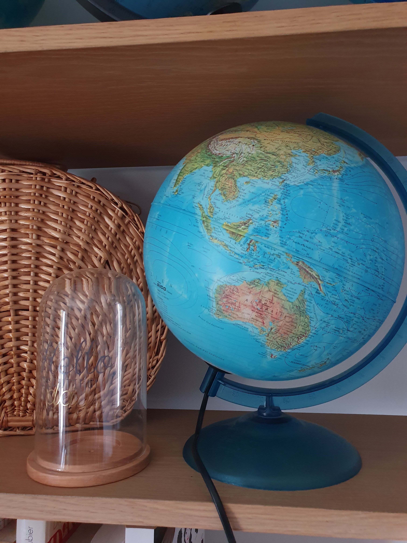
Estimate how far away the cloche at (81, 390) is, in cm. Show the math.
Opposite edges: (88, 269), (88, 485)
Actual size: about 24.5 cm
Size in the image = 485 - 269 = 216 px
Focal length: about 410 px
Distance = focal length * actual size / size in the image = 410 * 24.5 / 216 = 46.5 cm
